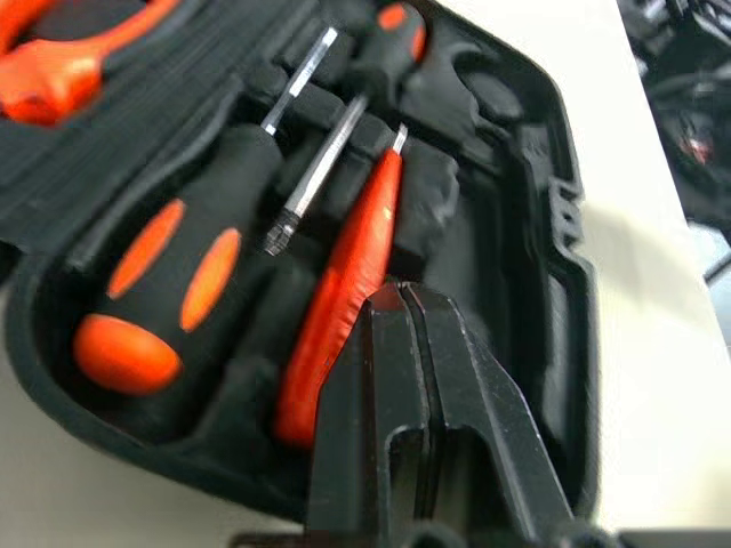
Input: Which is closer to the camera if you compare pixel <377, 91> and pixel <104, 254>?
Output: Pixel <104, 254>
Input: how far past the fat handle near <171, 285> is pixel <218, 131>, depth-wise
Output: 1.4 in
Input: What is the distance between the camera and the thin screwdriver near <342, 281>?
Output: 4.6 in
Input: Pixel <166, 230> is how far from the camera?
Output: 4.1 in
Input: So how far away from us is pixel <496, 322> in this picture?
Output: 6.1 in
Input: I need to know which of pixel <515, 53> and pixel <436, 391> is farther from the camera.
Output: Pixel <515, 53>
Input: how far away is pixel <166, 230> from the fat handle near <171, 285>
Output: 0.6 in
